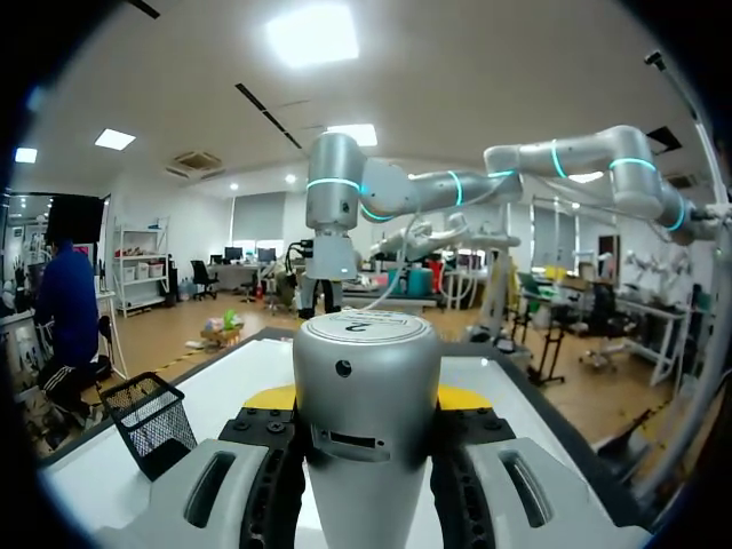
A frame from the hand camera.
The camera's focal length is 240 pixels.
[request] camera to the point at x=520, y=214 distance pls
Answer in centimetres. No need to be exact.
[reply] Roughly 429 centimetres.
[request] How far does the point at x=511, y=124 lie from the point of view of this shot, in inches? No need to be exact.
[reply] Roughly 79 inches.
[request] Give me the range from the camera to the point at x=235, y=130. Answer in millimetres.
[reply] Roughly 2327 millimetres.
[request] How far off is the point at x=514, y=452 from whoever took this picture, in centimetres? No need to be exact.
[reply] Roughly 5 centimetres.
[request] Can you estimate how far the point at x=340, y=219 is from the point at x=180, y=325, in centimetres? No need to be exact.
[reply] Roughly 350 centimetres.
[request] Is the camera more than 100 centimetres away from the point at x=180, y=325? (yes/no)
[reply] Yes.
